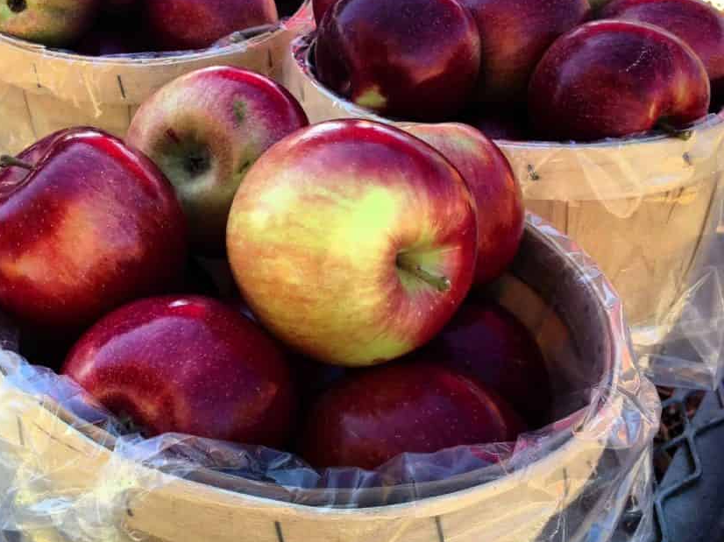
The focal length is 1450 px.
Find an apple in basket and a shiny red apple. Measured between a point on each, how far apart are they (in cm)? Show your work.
Apple in basket: pixel (351, 241), depth ≈ 46.1 cm
Shiny red apple: pixel (75, 229), depth ≈ 48.9 cm
Offset across the image ≈ 9.2 cm
Depth offset = 48.9 - 46.1 = 2.8 cm
Distance = √(offset across the image² + depth offset²) = √(9.2² + 2.8²) = 9.6 cm
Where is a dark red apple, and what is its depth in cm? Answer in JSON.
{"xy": [188, 371], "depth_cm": 45.6}
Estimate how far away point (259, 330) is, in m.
0.481
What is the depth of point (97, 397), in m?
0.456
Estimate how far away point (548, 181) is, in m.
0.611
